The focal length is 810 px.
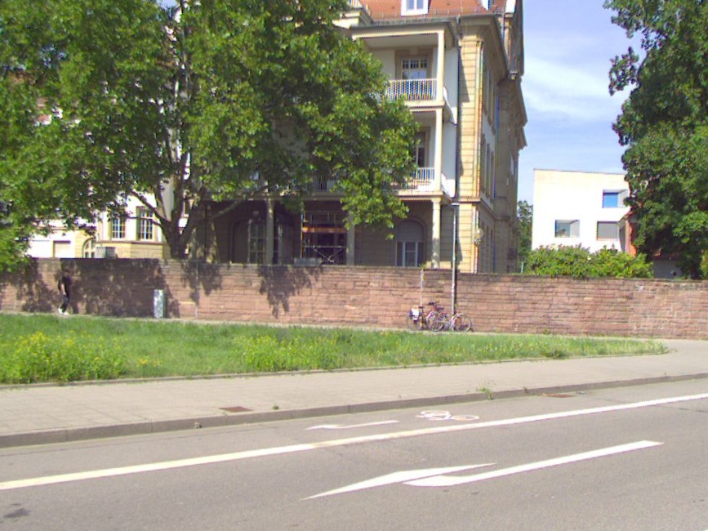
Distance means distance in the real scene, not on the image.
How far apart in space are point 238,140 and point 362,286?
7236 millimetres

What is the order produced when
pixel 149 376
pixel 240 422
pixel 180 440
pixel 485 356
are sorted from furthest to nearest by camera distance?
pixel 485 356
pixel 149 376
pixel 240 422
pixel 180 440

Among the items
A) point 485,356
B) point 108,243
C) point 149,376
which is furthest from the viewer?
point 108,243

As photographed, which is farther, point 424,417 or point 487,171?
point 487,171

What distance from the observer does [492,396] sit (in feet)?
43.1

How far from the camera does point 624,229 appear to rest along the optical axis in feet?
251

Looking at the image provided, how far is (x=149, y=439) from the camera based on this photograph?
8623 mm

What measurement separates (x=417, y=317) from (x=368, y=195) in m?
5.14

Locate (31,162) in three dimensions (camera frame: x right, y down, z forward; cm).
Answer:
(-1118, -344, 2812)

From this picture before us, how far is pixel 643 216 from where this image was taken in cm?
5691

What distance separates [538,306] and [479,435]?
22115mm

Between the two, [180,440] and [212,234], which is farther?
[212,234]

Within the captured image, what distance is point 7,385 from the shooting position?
10964 mm

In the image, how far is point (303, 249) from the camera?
149ft

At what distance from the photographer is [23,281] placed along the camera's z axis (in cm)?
3558

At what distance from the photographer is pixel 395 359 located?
16.0m

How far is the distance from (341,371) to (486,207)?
3374 centimetres

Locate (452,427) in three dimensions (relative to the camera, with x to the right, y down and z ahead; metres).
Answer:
(1.21, 1.91, 9.84)

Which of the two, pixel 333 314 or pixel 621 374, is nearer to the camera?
pixel 621 374

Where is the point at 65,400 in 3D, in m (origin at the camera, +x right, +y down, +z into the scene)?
(-3.64, 1.65, 10.12)

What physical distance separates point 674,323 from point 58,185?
23.7m

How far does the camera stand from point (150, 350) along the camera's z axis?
590 inches

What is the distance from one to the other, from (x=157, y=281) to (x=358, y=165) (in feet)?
31.2
